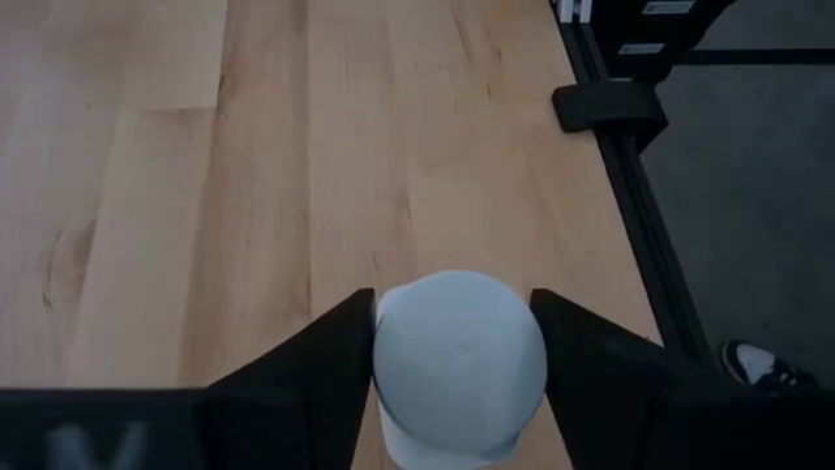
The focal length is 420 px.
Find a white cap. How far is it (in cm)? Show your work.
Pixel: (459, 344)
Edges: (375, 370), (546, 370)
Size in the image = 546 − 375 = 171 px
Actual size ≈ 3.6 cm
Depth = focal length × actual size / size in the image = 420 × 3.6 / 171 = 8.8 cm
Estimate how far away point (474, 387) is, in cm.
8.6
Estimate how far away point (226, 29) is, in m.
0.23
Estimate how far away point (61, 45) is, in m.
0.22
